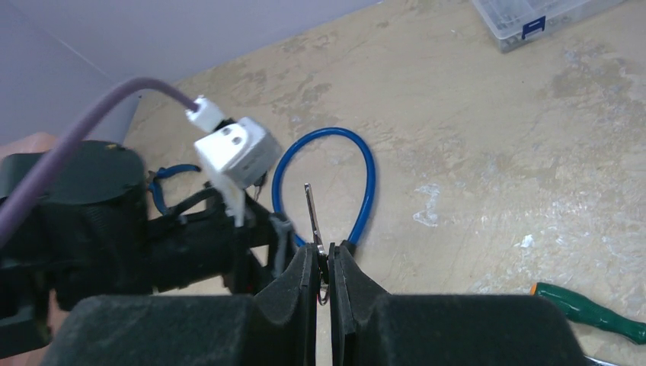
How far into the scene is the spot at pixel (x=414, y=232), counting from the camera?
416 mm.
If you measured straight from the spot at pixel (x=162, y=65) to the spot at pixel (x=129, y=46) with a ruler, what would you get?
80 mm.
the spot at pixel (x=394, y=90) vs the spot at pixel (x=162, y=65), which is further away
The spot at pixel (x=162, y=65).
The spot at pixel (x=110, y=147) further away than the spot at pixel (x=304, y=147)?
No.
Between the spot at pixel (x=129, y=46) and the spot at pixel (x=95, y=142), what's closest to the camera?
The spot at pixel (x=95, y=142).
